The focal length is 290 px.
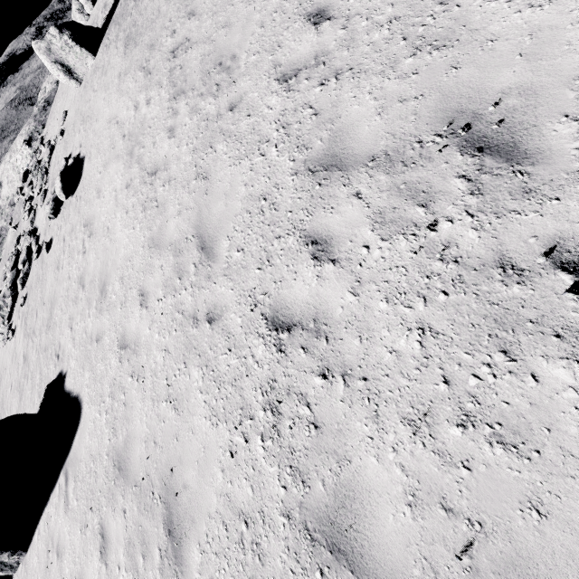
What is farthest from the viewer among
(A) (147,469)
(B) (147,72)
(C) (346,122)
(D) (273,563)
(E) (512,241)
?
(B) (147,72)

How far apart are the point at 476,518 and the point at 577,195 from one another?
8.73ft

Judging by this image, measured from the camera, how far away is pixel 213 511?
11.7 ft

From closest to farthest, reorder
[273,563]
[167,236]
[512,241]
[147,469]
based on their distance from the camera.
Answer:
[512,241] < [273,563] < [147,469] < [167,236]

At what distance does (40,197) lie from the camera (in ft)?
55.3

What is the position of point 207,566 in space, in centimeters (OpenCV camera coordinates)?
(-97, 328, 343)

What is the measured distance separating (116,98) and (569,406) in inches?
578

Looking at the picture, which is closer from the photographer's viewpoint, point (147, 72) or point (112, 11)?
point (147, 72)

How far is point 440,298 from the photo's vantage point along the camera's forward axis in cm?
271

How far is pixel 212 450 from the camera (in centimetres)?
382

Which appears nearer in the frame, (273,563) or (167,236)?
(273,563)

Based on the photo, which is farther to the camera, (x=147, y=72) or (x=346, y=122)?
(x=147, y=72)

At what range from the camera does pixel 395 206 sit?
3.18 m

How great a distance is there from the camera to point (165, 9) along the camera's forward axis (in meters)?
9.91

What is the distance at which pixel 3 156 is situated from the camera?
233 ft

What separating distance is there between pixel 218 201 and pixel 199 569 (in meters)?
5.23

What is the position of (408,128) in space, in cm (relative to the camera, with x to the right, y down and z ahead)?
(138, -187, 335)

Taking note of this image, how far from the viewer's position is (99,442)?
18.6 feet

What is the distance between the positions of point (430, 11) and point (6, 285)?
68.8ft

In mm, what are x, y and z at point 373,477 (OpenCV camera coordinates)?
(763, 1711, 2639)

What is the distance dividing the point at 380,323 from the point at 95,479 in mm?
6129

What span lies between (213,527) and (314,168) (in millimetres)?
4746

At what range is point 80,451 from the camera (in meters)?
6.07
